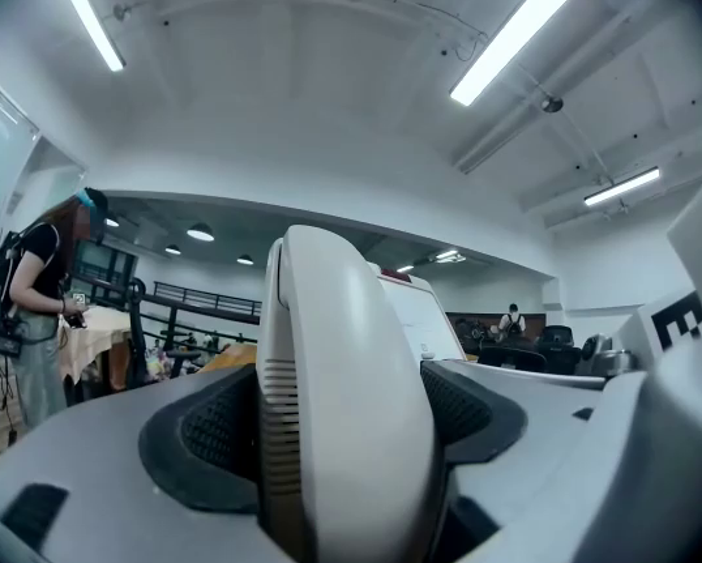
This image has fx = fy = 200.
estimated depth of the spot at <240, 280> = 20 ft
depth offset the spot at <450, 298> relative to the spot at <377, 156> = 13 ft
camera proximity the spot at <411, 188> vs the spot at <230, 231> = The spot at <411, 188>
the spot at <398, 124> camera range = 7 ft
viewer distance to the spot at <221, 229> = 18 ft
